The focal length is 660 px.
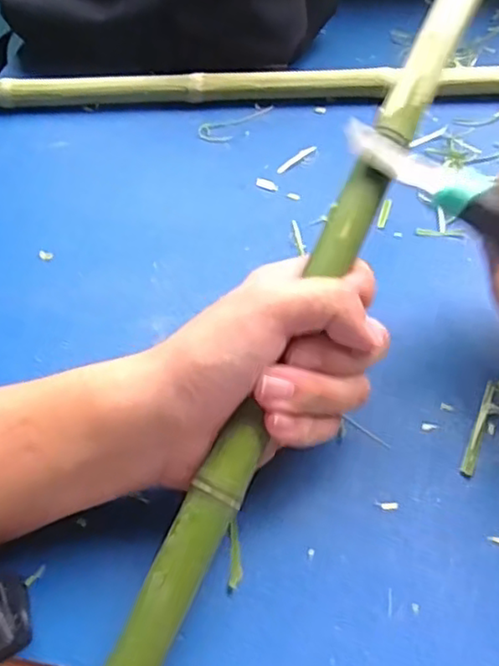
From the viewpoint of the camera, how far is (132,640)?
261mm

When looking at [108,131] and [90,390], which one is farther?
[108,131]

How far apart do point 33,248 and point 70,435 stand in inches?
7.39

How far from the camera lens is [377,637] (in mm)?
282

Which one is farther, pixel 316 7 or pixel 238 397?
pixel 316 7

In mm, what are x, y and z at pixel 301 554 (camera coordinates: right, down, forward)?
(23, 97, 302)

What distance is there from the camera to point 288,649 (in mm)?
281

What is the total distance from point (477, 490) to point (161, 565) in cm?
15.0

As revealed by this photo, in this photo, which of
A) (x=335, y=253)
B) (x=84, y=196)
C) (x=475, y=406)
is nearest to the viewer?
(x=335, y=253)

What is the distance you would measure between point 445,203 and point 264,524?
0.556ft

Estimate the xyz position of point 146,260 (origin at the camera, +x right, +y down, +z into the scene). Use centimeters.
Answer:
(-6.4, -4.6, 40.8)

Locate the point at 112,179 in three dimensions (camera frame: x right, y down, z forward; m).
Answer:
(-0.095, -0.107, 0.448)

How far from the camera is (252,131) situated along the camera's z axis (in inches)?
18.96

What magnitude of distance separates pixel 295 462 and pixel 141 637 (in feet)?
0.34

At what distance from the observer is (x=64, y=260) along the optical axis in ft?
1.35

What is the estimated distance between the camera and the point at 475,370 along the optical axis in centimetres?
35.3

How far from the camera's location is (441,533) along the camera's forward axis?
0.999 feet

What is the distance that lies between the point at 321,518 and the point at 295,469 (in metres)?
0.03

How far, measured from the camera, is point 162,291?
39.5 centimetres

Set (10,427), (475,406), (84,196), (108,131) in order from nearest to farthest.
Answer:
(10,427)
(475,406)
(84,196)
(108,131)

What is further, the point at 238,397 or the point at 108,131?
the point at 108,131

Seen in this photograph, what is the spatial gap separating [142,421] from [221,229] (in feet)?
0.60

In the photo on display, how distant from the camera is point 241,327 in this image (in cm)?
26.8
